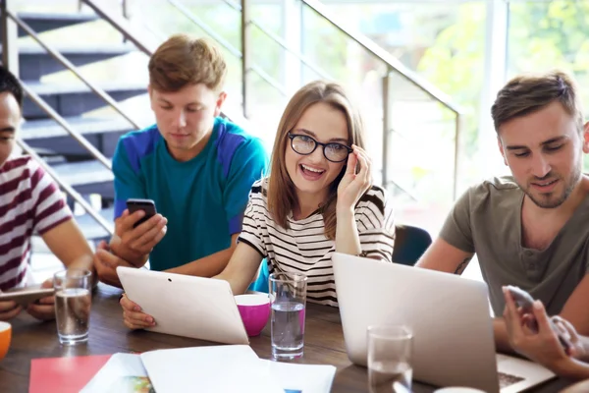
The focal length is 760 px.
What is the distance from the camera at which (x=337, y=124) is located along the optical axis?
1.86 m

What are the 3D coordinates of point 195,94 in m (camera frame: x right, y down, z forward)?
(-0.28, -0.29, 2.15)

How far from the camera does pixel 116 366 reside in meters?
1.37

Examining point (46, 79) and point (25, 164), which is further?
point (46, 79)

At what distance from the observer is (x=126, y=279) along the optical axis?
1548 mm

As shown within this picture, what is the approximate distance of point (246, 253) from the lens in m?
1.93

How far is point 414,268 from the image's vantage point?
1.21 metres

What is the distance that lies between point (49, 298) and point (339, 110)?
0.80 metres

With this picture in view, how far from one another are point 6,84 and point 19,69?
176cm

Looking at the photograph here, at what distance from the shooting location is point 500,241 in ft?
5.90

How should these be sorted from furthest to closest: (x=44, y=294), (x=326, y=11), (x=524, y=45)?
(x=524, y=45) > (x=326, y=11) > (x=44, y=294)

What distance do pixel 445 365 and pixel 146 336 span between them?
2.03 feet

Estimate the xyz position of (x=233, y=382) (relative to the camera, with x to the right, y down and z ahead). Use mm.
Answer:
(-103, 313, 1282)

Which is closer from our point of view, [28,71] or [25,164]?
[25,164]

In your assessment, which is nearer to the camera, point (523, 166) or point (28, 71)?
point (523, 166)

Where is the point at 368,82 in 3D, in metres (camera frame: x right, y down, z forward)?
(0.47, -0.72, 4.82)

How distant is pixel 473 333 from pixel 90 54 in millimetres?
3089

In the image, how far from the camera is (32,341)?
1528 millimetres

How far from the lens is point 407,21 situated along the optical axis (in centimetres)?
462

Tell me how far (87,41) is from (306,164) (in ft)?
12.0

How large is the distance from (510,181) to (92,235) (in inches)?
83.2

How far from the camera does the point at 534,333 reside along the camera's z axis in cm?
122

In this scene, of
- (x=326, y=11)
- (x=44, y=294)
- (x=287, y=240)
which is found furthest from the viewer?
(x=326, y=11)
